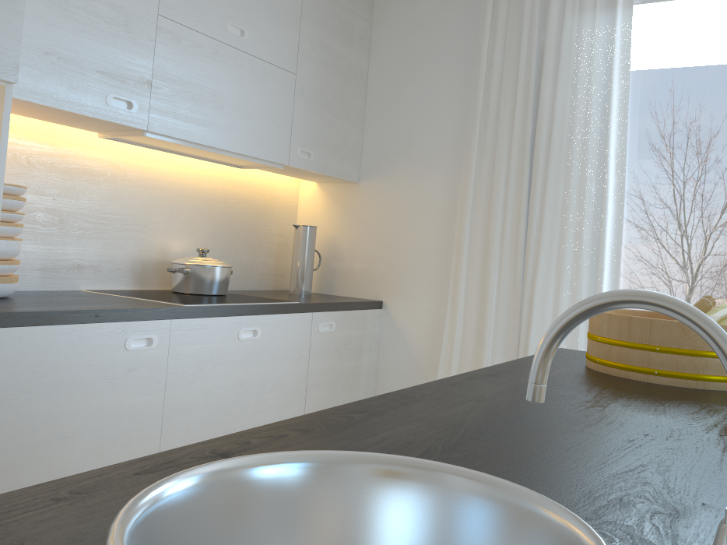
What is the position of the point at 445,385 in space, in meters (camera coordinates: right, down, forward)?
(0.15, 0.20, 1.26)

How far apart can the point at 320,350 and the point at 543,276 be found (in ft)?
3.38

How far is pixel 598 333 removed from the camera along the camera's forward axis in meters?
1.59

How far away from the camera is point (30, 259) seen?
2516 mm

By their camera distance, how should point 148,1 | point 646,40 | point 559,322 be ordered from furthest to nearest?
point 646,40 > point 148,1 > point 559,322

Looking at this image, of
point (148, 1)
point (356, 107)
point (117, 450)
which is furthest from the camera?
point (356, 107)

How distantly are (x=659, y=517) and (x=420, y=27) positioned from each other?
314 centimetres

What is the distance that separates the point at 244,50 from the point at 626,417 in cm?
224

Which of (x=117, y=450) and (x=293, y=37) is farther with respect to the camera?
(x=293, y=37)

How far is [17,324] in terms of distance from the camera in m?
1.87

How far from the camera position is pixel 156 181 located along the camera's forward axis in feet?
9.72

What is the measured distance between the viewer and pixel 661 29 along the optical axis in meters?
2.92

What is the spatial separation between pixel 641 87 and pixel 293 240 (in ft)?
6.31

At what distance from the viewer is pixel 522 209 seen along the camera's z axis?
3045mm

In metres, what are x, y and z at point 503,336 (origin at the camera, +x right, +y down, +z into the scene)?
(0.63, 0.29, 3.09)

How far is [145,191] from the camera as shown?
2.92 metres

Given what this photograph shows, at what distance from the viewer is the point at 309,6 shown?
10.3ft

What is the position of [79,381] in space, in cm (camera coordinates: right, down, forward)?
(-83, 32, 205)

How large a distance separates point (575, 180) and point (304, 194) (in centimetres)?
151

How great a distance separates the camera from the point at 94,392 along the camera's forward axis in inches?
82.6

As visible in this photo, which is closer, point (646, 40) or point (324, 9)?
point (646, 40)

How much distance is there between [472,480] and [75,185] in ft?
7.62

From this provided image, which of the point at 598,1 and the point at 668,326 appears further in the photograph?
the point at 598,1
